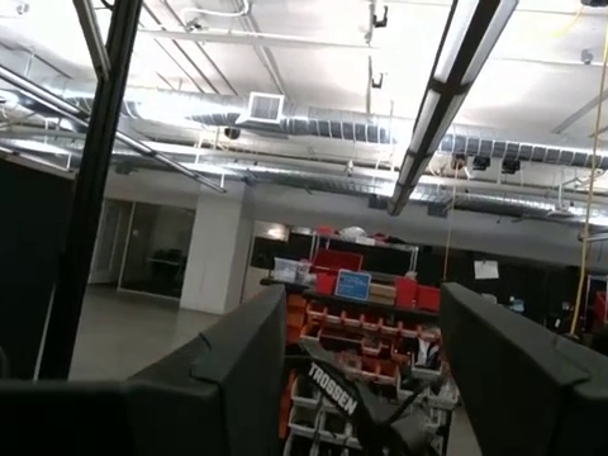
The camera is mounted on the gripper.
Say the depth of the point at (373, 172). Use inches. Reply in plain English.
The depth of the point at (373, 172) is 205.9 inches.
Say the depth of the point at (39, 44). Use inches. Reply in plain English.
The depth of the point at (39, 44) is 143.2 inches.
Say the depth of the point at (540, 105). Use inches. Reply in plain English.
The depth of the point at (540, 105) is 145.6 inches.
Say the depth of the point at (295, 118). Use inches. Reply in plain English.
The depth of the point at (295, 118) is 159.8 inches.
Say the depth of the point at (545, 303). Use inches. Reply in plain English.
The depth of the point at (545, 303) is 184.4 inches.
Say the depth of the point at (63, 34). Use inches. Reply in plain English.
The depth of the point at (63, 34) is 134.6 inches.
